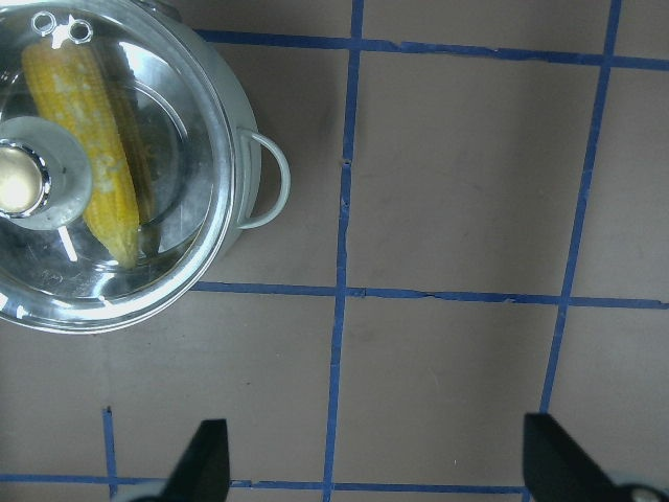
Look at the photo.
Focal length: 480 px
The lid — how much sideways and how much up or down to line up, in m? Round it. left by 0.16 m, up by 0.06 m
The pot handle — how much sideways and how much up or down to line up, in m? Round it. left by 0.08 m, up by 0.10 m
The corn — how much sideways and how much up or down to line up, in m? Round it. left by 0.20 m, up by 0.13 m
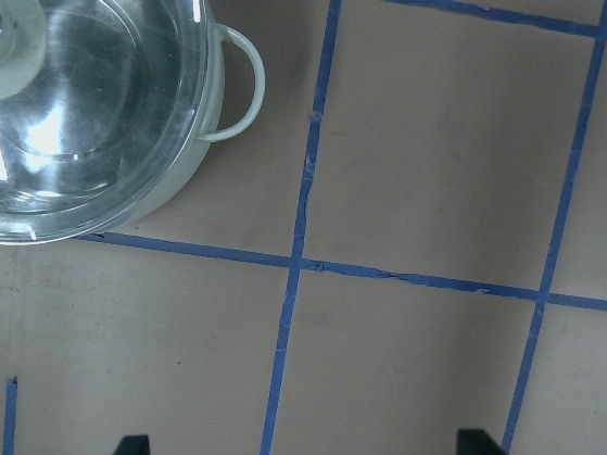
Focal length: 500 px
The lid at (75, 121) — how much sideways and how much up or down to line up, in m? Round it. left by 0.15 m, up by 0.14 m
